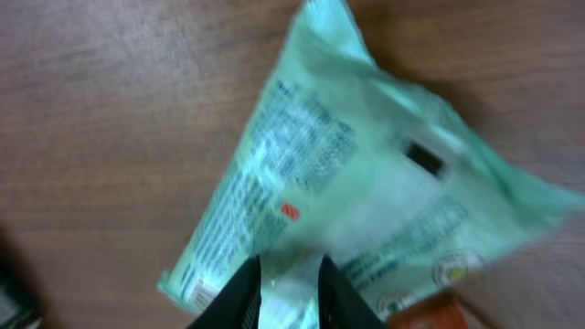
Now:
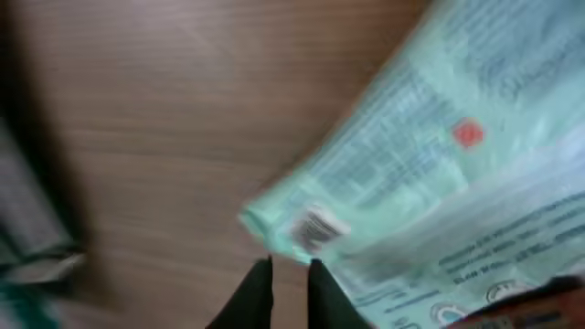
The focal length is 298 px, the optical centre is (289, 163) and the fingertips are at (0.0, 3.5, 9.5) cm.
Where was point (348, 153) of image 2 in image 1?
[213, 233]
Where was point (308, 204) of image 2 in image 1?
[195, 275]
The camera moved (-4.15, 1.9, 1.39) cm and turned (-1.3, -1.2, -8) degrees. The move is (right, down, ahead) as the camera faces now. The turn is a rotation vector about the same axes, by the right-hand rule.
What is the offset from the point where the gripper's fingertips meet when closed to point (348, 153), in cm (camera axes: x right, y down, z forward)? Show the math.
Match in image 1: (213, 233)
Lens distortion: small
With the camera's turn undone = (213, 233) rotated by (1.3, 1.2, 8) degrees = (212, 215)
Shift in x = 212 - 348 = -136 px
Pixels from centre = 212 - 289 = -77 px
Depth = (focal length * move right - pixels from centre * move ahead) / shift = (298 * (-4.15) - (-77) * 1.39) / (-136) = (-1236.7 - (-107.03)) / (-136) = -1129.67 / (-136) = 8.3 cm
Right of the camera = (x - centre x) * depth / focal length = (348 - 289) * 8.3 / 298 = 1.6 cm
Down from the camera = (y - centre y) * depth / focal length = (153 - 163) * 8.3 / 298 = -0.3 cm
Offset = (right, down, depth) - fingertips = (1.6, -0.3, 8.3) - (0.0, 3.5, 9.5) = (1.6, -3.8, -1.2) cm
Between the fingers? no
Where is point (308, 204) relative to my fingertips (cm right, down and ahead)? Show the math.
Match in image 1: (195, 275)
Lens distortion: small
With the camera's turn undone = (195, 275) rotated by (1.3, 1.2, 8) degrees = (189, 253)
Shift in x = 189 - 308 = -119 px
Pixels from centre = 189 - 289 = -100 px
Depth = (focal length * move right - pixels from centre * move ahead) / shift = (298 * (-4.15) - (-100) * 1.39) / (-119) = (-1236.7 - (-139)) / (-119) = -1097.7 / (-119) = 9.2 cm
Right of the camera = (x - centre x) * depth / focal length = (308 - 289) * 9.2 / 298 = 0.6 cm
Down from the camera = (y - centre y) * depth / focal length = (204 - 163) * 9.2 / 298 = 1.3 cm
Offset = (right, down, depth) - fingertips = (0.6, 1.3, 9.2) - (0.0, 3.5, 9.5) = (0.6, -2.2, -0.3) cm
Between the fingers? no
